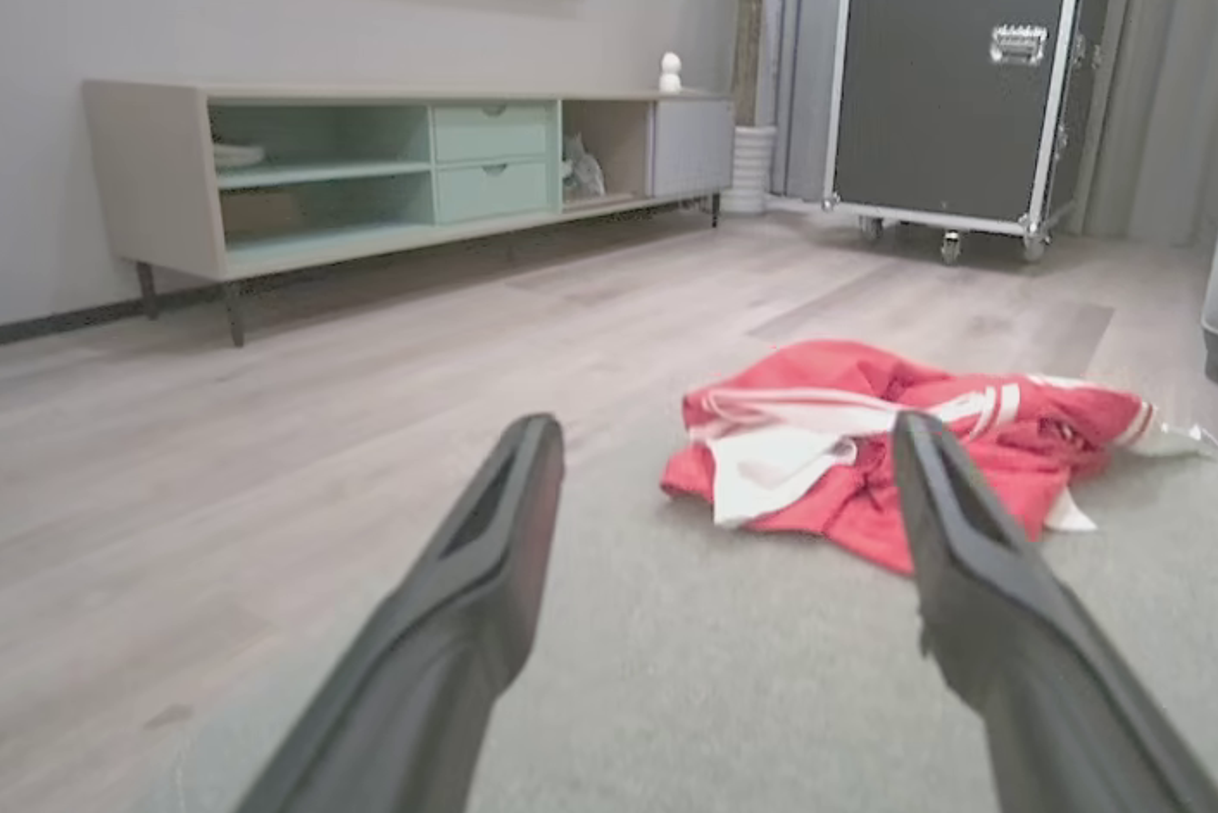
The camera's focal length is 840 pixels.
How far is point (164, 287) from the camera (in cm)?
190.4
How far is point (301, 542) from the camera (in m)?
1.06
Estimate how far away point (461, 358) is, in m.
1.74
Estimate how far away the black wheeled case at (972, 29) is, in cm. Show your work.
Physical size: about 72.3 cm
Opposite edges: (840, 18), (1073, 39)
Size in the image = sqrt((1073 - 840)^2 + (39 - 18)^2) = 234 px
Distance from the camera = focal length * physical size / size in the image = 840 * 72.3 / 234 = 259.5 cm
